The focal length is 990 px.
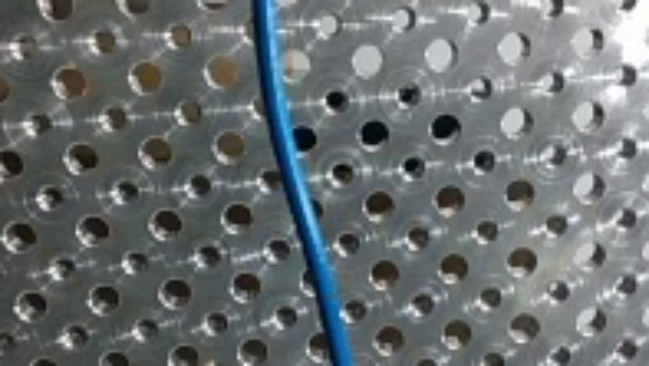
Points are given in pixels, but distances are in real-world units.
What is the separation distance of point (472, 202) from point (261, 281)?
2.52 inches

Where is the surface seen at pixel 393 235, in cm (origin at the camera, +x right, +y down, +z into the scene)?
(2.0, 1.5, 28.1)

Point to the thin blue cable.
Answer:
(298, 183)

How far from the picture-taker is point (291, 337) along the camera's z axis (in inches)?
11.23

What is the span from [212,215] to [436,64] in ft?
0.245

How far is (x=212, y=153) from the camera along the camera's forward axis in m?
0.276

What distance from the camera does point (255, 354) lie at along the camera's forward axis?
11.40 inches

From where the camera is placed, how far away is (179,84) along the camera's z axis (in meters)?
0.273

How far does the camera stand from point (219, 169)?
277mm

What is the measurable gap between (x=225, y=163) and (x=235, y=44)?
0.104ft

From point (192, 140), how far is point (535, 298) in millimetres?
108

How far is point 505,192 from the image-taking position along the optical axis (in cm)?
28.0

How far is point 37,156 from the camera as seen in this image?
0.275 metres

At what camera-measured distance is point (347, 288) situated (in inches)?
11.16

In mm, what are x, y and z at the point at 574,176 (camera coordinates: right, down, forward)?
(71, -2, 279)
